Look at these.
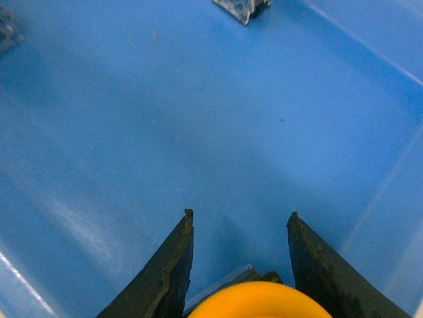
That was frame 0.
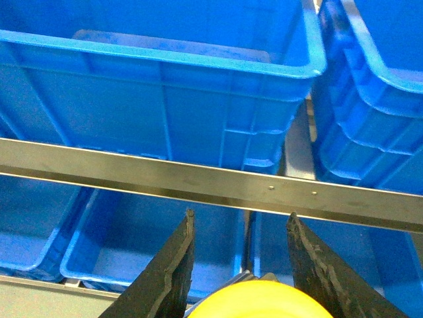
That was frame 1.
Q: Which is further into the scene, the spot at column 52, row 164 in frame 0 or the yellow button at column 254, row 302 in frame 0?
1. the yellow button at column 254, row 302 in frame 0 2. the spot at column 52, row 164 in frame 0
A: 2
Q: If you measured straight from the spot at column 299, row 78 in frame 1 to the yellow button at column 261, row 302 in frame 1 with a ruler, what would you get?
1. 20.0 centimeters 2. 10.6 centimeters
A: 1
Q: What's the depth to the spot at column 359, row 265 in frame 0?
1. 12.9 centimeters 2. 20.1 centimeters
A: 1
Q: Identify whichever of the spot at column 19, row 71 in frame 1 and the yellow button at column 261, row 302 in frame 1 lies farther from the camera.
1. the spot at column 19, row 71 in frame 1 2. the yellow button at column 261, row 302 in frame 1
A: 1
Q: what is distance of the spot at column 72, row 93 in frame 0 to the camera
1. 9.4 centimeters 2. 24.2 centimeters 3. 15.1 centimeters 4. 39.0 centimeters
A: 3
